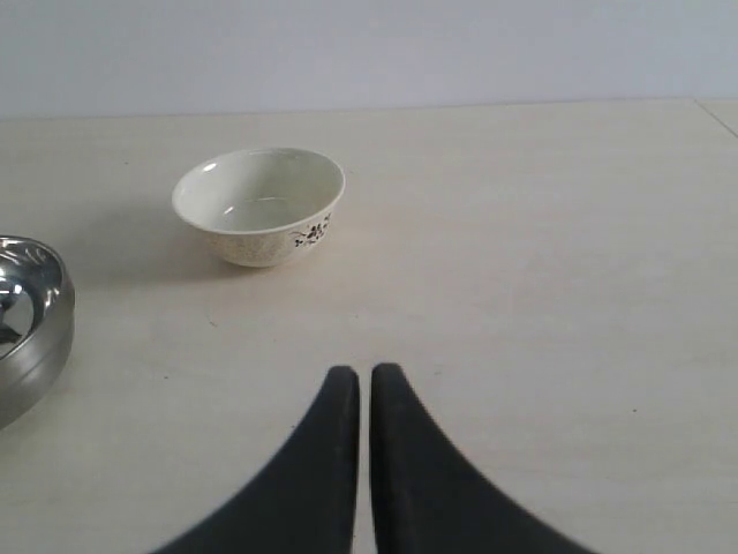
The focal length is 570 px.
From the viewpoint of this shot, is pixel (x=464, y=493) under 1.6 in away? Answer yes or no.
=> no
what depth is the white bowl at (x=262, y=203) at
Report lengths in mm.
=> About 474 mm.
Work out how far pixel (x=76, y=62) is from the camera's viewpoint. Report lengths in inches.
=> About 24.9 in from the camera.
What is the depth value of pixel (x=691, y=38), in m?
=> The camera is 0.635 m from pixel (x=691, y=38).
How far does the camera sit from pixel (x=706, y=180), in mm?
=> Depth: 523 mm.
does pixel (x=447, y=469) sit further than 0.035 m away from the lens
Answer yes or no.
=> yes
